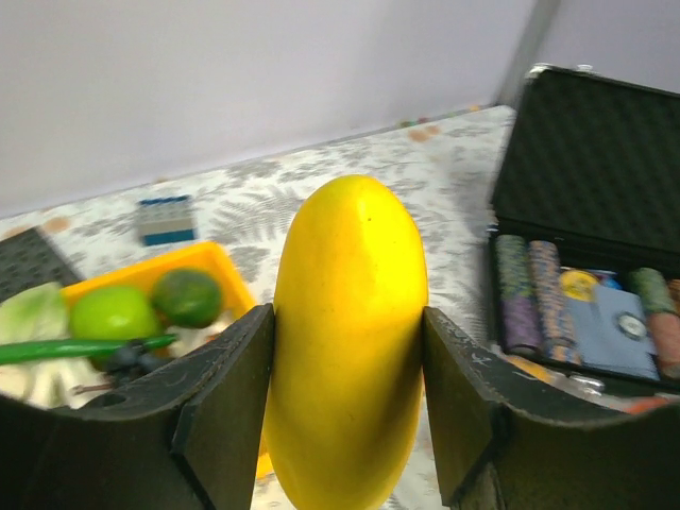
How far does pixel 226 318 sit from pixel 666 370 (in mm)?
496

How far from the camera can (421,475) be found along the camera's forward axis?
0.43 m

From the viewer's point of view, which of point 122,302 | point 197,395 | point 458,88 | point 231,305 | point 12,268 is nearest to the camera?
point 197,395

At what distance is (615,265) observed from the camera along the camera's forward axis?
61.2cm

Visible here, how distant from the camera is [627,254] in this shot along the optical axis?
618mm

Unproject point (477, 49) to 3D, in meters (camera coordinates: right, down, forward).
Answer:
(0.250, -0.373, 0.821)

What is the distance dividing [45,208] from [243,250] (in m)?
0.26

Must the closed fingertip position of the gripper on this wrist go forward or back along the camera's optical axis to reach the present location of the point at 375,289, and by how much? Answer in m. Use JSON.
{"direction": "back", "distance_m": 0.019}

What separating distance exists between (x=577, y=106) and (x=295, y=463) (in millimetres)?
587

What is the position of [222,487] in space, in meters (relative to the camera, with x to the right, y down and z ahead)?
(-0.024, 0.047, 0.092)

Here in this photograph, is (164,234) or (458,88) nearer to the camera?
(164,234)

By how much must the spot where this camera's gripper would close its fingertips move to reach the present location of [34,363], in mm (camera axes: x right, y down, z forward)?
(-246, 67, 219)

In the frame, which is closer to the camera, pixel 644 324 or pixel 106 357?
pixel 106 357

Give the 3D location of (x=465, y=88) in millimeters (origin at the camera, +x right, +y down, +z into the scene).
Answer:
(245, -323, 881)

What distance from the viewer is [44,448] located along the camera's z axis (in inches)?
1.76

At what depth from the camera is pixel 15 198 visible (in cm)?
57.4

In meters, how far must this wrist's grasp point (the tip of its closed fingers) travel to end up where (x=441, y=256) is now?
0.49

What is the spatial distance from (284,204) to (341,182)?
515 millimetres

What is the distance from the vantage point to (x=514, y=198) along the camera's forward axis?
2.019ft

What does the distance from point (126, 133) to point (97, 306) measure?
0.27m

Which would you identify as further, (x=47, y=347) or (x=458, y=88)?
(x=458, y=88)

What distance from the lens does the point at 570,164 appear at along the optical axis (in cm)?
59.4

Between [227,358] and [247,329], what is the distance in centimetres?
2.1

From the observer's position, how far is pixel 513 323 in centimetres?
50.5

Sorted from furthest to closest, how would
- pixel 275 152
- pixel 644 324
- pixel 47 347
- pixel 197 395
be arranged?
pixel 275 152, pixel 644 324, pixel 47 347, pixel 197 395

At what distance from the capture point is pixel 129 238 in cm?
57.3

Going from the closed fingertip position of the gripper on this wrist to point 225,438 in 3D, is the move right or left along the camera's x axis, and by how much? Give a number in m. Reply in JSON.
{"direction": "left", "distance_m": 0.026}
